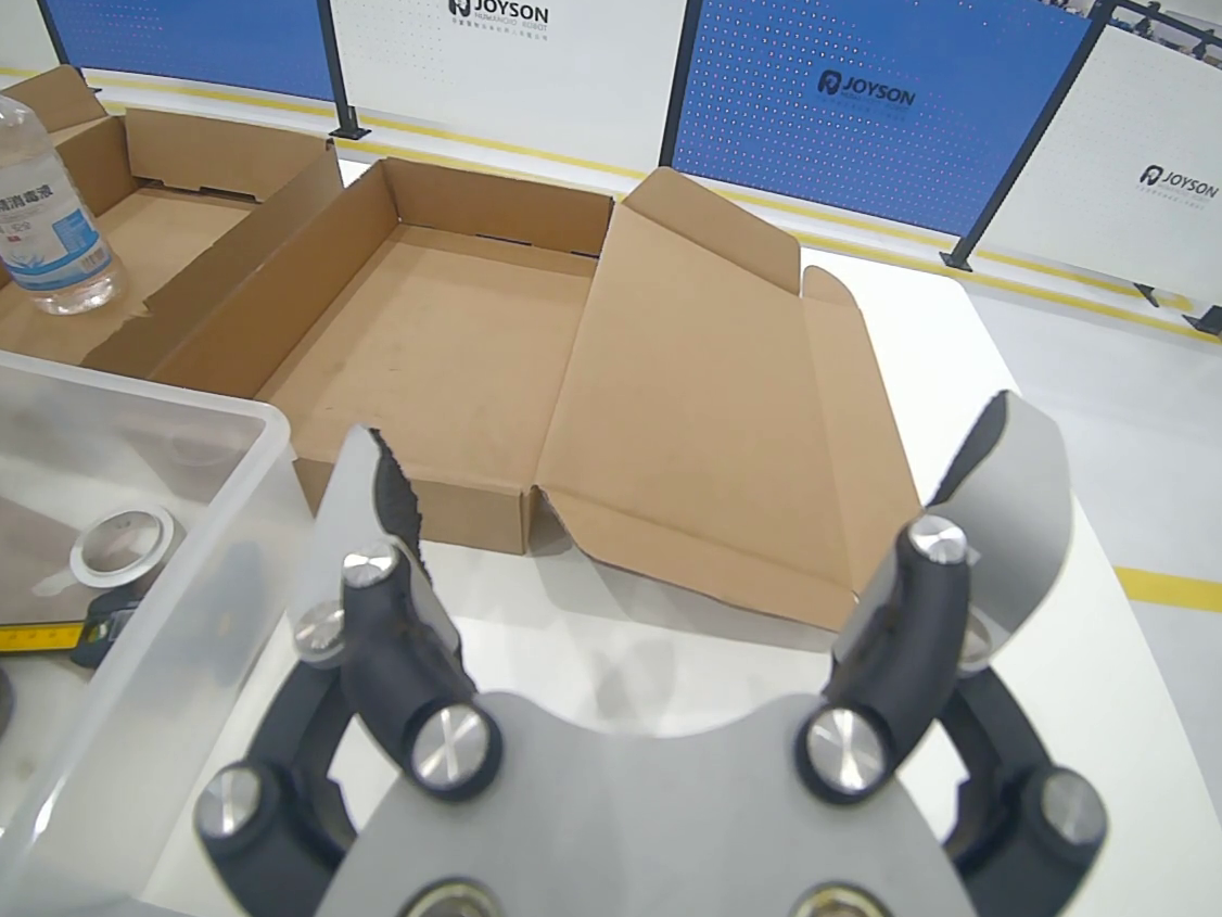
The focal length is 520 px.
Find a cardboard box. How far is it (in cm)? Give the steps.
Location: (696, 407)
Endpoints: (241, 285), (895, 431)
Size in pixels = √((895 - 241)² + (431 - 285)²) = 670 px
Physical size ≈ 48.1 cm
Distance from the camera = focal length · physical size / size in pixels = 520 · 48.1 / 670 = 37.3 cm
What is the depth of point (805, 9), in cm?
188.9
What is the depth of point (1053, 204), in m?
2.239
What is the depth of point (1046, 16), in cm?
177.4
